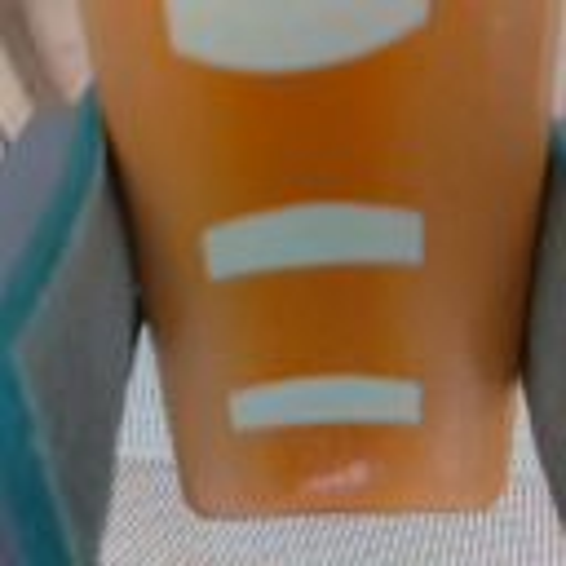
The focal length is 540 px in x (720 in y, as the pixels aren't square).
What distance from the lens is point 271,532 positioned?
18.9 centimetres

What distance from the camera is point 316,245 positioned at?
0.064 m

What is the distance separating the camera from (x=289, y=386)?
0.073m

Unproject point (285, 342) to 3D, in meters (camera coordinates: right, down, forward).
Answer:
(0.000, 0.005, 0.070)

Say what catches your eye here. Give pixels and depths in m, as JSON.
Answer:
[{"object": "golden-yellow bread loaf", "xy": [311, 311], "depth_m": 0.068}]

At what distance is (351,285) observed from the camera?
66 millimetres

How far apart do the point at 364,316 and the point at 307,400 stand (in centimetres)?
1.3

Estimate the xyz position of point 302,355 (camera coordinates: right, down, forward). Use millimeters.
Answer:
(3, 7, 71)

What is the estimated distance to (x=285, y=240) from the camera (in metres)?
0.065

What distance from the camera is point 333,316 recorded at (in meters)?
0.068

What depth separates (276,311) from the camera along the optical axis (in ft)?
0.225

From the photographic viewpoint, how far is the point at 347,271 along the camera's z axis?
0.066 m
